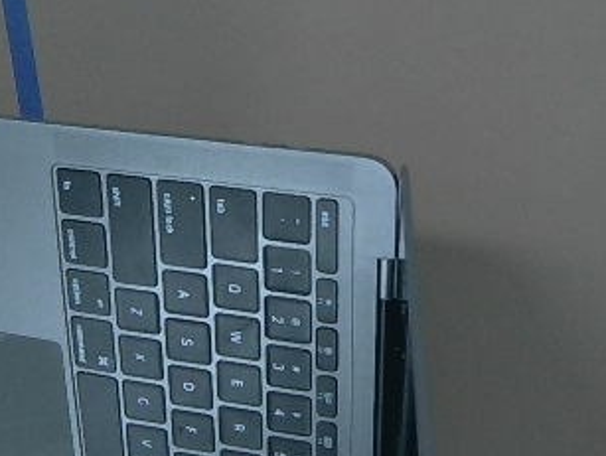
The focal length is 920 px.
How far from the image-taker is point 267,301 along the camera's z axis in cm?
27.0

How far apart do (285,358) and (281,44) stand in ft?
0.469

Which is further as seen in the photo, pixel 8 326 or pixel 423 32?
pixel 423 32

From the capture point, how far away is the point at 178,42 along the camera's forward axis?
0.373m

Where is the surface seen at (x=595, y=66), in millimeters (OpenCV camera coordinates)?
(112, -62, 341)

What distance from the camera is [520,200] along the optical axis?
0.360 metres

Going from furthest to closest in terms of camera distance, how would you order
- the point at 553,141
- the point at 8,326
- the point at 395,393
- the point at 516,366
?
1. the point at 516,366
2. the point at 553,141
3. the point at 8,326
4. the point at 395,393

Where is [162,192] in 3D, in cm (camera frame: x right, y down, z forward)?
(-4.0, -1.0, 26.5)

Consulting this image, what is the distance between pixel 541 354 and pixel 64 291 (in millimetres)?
194

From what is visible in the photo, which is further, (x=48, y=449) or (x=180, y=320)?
(x=48, y=449)

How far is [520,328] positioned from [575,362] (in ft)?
0.086

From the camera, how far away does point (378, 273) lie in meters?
0.259

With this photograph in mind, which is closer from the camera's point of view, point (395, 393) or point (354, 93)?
point (395, 393)

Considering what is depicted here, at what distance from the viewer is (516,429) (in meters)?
0.383

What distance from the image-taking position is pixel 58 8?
1.245ft

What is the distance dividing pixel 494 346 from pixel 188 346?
14.8 centimetres

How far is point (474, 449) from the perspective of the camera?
389mm

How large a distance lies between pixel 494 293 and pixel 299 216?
5.56 inches

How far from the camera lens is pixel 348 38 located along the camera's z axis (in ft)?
1.177

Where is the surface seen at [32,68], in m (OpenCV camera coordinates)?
(-0.112, -0.067, 0.388)

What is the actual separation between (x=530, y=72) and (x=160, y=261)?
0.539ft

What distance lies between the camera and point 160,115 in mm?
382

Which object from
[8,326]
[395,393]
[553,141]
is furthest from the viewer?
[553,141]
